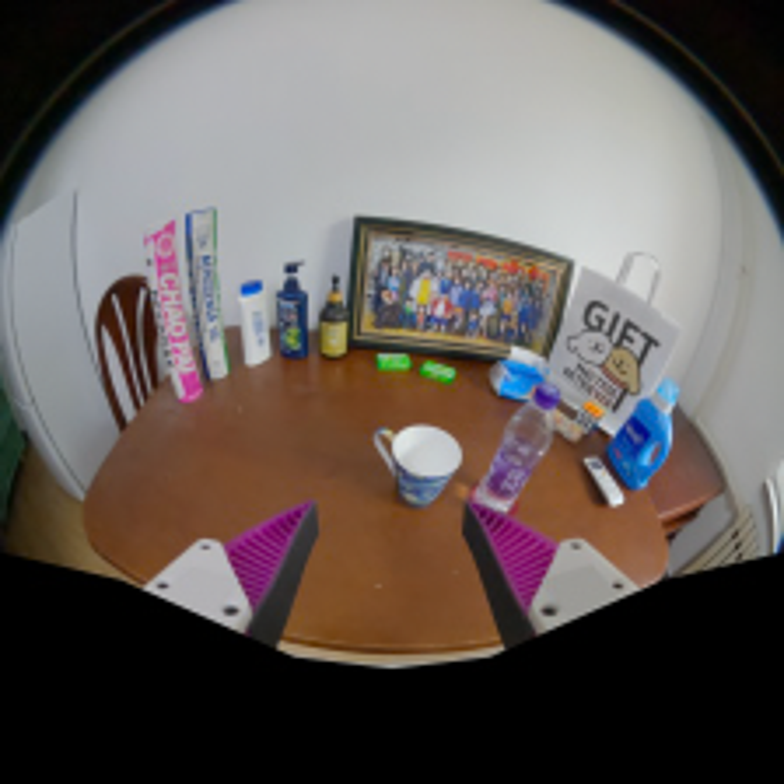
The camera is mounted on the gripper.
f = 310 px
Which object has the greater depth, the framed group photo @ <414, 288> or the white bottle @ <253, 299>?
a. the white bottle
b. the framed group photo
b
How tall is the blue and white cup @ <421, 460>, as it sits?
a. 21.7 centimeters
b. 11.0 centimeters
b
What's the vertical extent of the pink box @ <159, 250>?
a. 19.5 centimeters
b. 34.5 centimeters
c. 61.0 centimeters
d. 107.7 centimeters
b
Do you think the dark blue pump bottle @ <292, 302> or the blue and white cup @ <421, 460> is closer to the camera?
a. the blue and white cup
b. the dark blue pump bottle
a
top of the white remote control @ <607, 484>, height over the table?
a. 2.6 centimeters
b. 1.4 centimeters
a
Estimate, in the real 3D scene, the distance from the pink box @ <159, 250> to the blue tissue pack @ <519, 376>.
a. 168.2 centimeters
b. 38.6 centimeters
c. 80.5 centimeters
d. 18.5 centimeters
c
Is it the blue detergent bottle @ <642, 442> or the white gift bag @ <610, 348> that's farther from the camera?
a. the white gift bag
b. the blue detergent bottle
a
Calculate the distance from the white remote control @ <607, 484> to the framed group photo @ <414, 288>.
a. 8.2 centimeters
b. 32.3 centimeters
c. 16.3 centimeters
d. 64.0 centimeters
d
